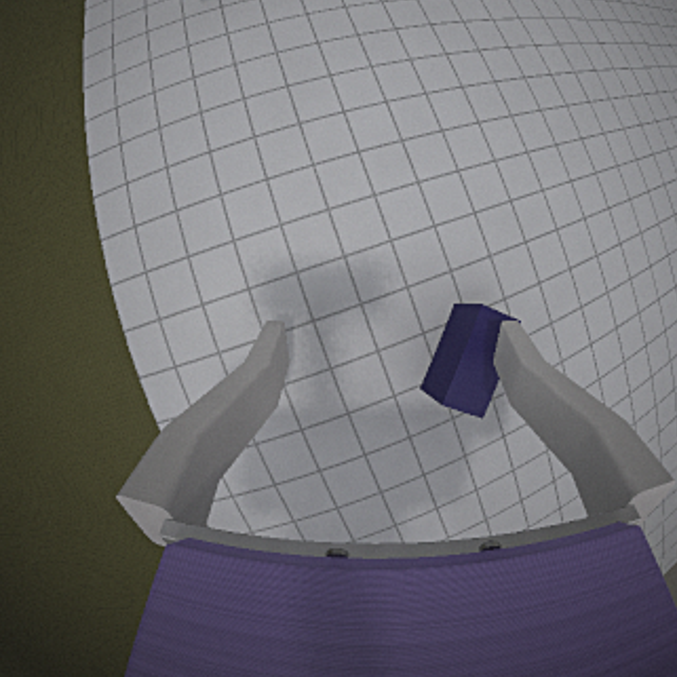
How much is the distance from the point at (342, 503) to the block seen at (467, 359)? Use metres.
Somewhere around 0.112 m.

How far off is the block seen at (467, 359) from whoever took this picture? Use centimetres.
Approximately 17.5 cm.

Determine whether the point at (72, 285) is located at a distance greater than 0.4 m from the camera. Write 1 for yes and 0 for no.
1

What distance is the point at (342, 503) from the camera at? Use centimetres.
It's 21.7 cm away.

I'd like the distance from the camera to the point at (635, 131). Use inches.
Depth: 8.3 in.

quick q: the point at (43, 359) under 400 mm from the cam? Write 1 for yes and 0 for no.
0

